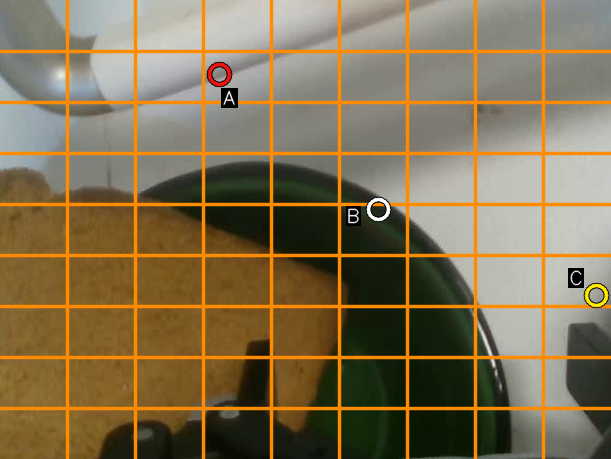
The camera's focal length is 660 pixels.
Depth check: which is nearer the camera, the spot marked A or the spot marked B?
spot marked A

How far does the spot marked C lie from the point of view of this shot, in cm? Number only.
23.8

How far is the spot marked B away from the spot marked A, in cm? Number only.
6.6

